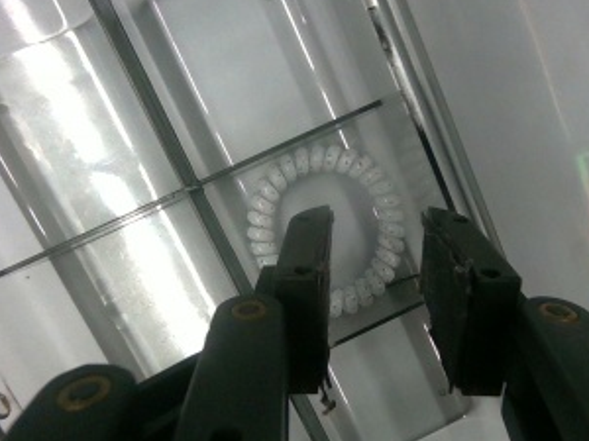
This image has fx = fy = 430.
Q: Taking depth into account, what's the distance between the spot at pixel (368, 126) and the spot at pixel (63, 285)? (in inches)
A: 4.5 in.
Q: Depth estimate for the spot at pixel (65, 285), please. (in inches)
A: 5.8 in.
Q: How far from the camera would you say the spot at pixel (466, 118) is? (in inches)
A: 5.6 in.
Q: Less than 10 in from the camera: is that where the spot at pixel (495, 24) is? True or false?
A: True.
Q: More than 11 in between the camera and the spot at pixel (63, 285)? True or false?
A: False.
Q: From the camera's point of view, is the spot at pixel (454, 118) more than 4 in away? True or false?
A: True.
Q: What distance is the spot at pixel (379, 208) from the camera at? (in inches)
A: 5.6 in.
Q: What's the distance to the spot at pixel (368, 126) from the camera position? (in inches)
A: 5.5 in.
